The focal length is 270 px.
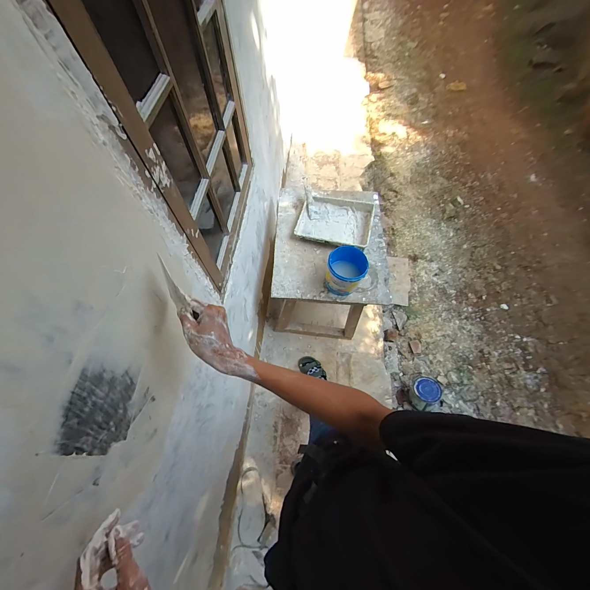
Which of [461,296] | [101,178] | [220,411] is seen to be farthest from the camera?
[461,296]

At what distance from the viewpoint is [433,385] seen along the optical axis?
5.019 ft

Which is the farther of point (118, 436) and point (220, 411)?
point (220, 411)

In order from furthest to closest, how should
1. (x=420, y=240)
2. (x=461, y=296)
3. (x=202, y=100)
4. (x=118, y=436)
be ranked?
(x=420, y=240), (x=461, y=296), (x=202, y=100), (x=118, y=436)

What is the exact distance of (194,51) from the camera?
2.044ft

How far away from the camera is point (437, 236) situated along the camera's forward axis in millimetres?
2274

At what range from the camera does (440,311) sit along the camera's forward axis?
6.337 ft

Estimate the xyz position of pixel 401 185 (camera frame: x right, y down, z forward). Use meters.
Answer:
(1.028, -1.058, 2.556)

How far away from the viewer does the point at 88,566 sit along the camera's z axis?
0.929ft

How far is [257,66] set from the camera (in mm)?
1111

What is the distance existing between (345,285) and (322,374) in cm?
62.4

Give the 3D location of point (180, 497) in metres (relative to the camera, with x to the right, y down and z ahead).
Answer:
(-0.284, 0.502, 0.659)

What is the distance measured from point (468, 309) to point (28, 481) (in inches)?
89.89

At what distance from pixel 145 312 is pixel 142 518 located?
40.0cm

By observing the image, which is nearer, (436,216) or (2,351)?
(2,351)

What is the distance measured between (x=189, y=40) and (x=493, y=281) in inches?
94.53

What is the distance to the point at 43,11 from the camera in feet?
0.893

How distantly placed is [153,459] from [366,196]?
4.848ft

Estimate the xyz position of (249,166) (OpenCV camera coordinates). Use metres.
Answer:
(-0.189, -0.538, 1.108)

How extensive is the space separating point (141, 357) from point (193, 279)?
0.237 m

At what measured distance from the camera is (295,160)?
2.440 meters

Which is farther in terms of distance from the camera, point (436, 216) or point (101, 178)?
point (436, 216)

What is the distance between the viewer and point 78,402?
340 mm
